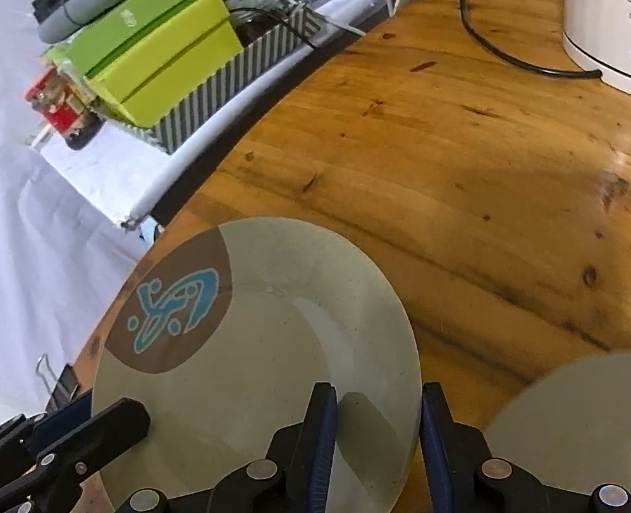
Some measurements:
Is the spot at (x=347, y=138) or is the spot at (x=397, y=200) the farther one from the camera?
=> the spot at (x=347, y=138)
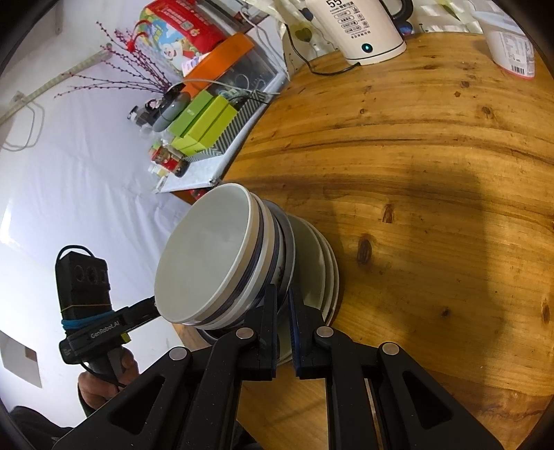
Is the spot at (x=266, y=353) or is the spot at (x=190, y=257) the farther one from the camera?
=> the spot at (x=190, y=257)
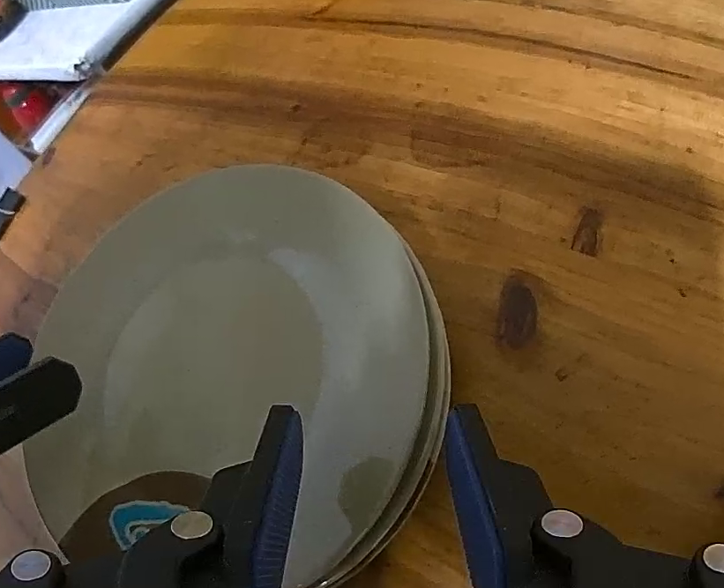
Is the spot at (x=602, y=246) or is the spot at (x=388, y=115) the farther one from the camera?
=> the spot at (x=388, y=115)
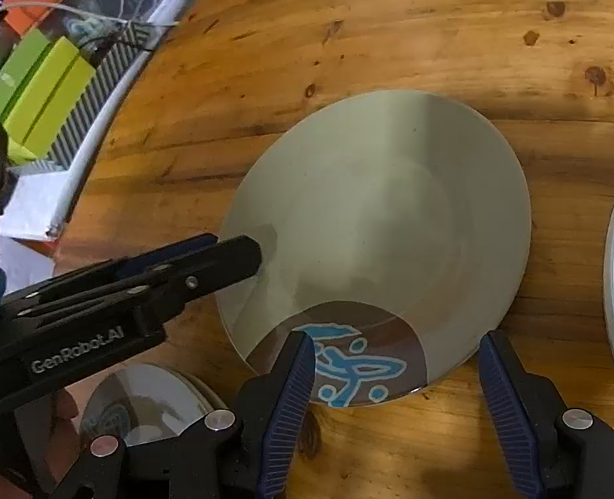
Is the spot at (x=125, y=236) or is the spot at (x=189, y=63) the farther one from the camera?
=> the spot at (x=189, y=63)
